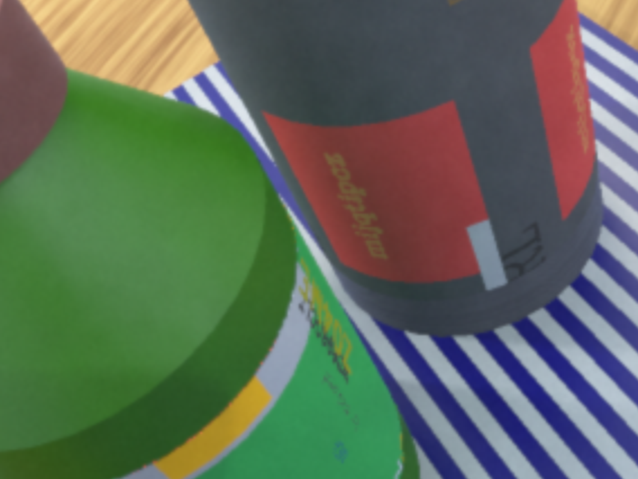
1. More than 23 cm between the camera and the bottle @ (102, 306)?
no
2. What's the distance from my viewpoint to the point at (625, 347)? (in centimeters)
18.5 cm or so.
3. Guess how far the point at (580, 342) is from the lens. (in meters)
About 0.189 m.
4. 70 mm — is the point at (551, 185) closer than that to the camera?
no
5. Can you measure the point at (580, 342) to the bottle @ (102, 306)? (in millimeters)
Looks like 118 mm.
